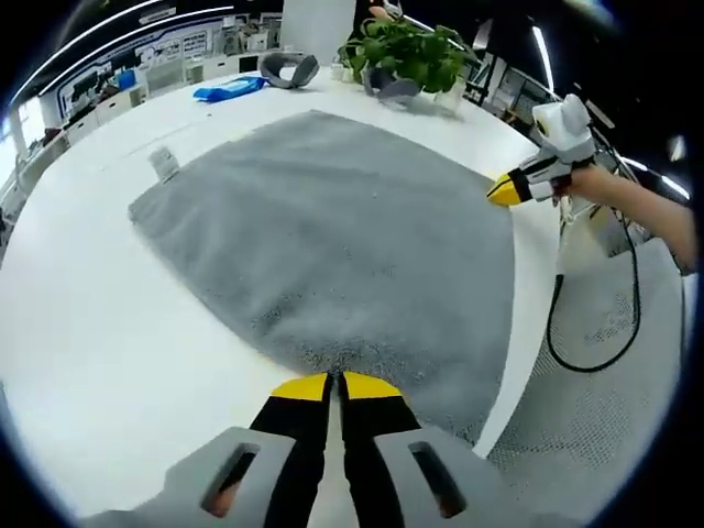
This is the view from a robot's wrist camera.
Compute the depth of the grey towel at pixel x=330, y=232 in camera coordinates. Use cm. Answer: I'd say 18.1cm.
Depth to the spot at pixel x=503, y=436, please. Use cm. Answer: I'd say 10.6cm.
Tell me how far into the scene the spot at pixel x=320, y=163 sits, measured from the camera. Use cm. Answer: It's 23.9cm away.
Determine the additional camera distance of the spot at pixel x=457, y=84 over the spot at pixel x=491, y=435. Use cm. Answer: 37.8cm.
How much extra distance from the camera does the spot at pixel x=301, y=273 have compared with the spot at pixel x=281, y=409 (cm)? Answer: It's 8.2cm farther away.
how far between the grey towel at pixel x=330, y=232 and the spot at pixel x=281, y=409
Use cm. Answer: Estimated: 13.5cm.
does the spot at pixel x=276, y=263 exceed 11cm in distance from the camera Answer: Yep
